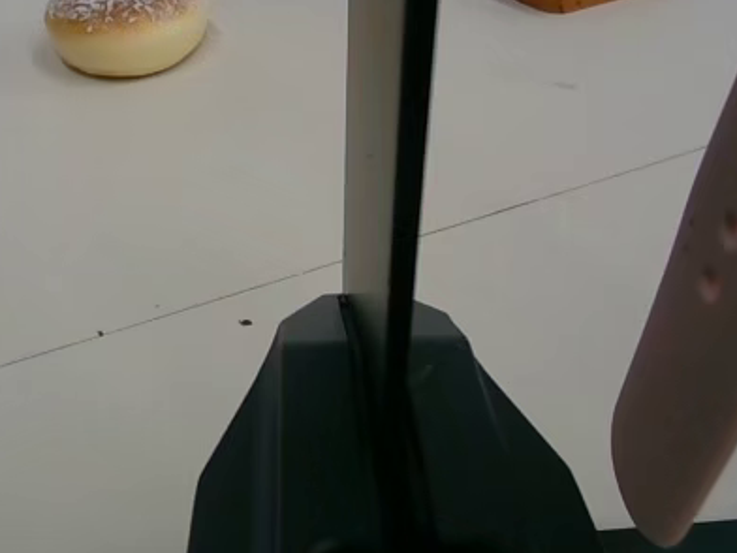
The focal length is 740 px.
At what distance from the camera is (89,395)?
19.8 cm

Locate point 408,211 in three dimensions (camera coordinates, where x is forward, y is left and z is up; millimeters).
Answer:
(64, -3, 6)

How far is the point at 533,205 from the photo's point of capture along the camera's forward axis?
28.1 centimetres

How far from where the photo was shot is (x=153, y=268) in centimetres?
24.1

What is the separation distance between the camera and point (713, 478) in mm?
81

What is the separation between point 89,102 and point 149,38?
4.8cm

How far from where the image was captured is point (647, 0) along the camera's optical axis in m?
0.48

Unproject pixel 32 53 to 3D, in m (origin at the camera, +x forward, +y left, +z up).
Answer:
(0.387, 0.187, 0.123)

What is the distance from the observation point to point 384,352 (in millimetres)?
72

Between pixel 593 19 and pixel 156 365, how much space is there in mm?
361

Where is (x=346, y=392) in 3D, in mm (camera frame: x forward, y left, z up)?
(70, 2, -11)

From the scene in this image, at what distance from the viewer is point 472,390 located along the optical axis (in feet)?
0.24

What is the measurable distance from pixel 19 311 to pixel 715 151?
208 millimetres

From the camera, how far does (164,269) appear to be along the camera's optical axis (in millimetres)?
240

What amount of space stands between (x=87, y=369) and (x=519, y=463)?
0.17 m

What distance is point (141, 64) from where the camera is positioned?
1.176 ft
